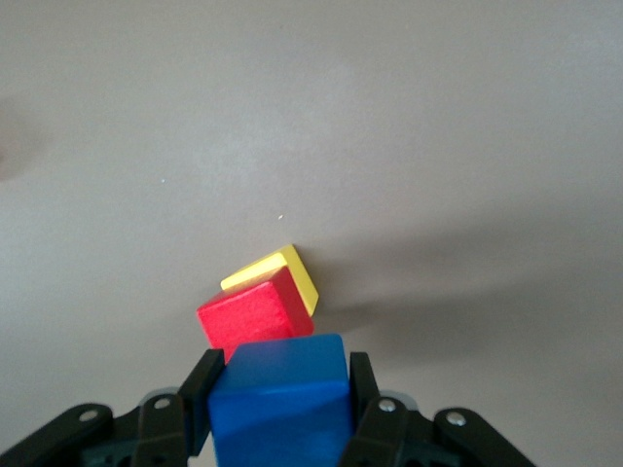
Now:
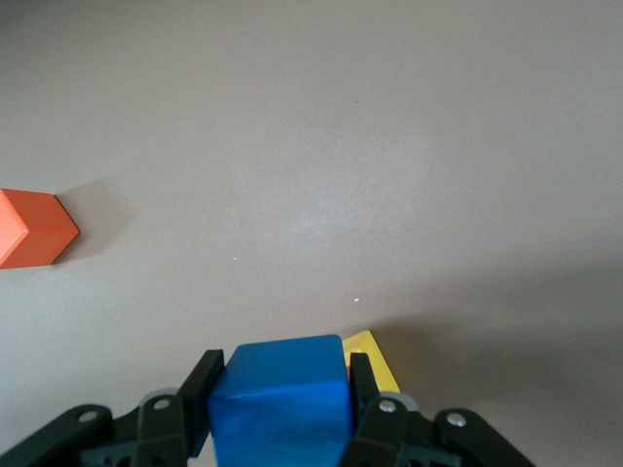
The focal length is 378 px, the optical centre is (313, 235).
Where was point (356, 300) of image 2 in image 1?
[280, 217]
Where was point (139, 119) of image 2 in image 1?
[50, 30]
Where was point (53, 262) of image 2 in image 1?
out of view
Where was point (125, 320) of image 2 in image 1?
[49, 245]
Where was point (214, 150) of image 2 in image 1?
[138, 69]
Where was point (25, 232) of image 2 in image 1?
out of view
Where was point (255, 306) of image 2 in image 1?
[185, 226]
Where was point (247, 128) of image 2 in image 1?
[172, 48]
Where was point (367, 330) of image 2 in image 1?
[290, 243]
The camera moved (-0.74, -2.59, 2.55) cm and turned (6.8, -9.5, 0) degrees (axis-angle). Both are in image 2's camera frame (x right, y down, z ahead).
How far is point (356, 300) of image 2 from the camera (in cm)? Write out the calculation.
Same point in image 1: (280, 217)
Lens distortion: small
Corrected for the turn = (280, 217) rotated by (-6.8, 9.5, 0) degrees = (343, 262)
Parallax in y = 262 - 300 = -38 px
Pixels from centre = 262 - 235 = 27 px
Depth = (focal length * move down - pixels from centre * move ahead) / parallax = (378 * (-2.59) - 27 * 2.55) / (-38) = (-979.02 - 68.85) / (-38) = -1047.87 / (-38) = 27.6 cm
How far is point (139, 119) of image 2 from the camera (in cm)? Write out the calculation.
Same point in image 1: (50, 30)
Lens distortion: small
Corrected for the turn = (50, 30) rotated by (-6.8, 9.5, 0) degrees = (144, 100)
Parallax in y = 100 - 119 = -19 px
Pixels from centre = 100 - 235 = -135 px
Depth = (focal length * move down - pixels from centre * move ahead) / parallax = (378 * (-2.59) - (-135) * 2.55) / (-19) = (-979.02 - (-344.25)) / (-19) = -634.77 / (-19) = 33.4 cm
